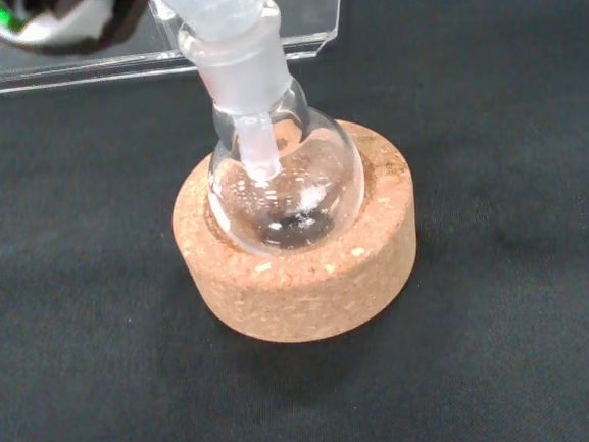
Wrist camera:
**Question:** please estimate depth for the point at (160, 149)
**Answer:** Maybe 0.282 m.

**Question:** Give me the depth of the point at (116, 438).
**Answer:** Depth: 0.184 m.

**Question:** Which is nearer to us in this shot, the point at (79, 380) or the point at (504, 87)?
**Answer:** I'd say the point at (79, 380).

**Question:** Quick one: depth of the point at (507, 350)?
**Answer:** Approximately 0.181 m.

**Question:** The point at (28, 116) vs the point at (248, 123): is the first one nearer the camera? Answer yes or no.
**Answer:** no

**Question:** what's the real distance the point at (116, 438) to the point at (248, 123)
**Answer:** Roughly 0.100 m in a straight line.

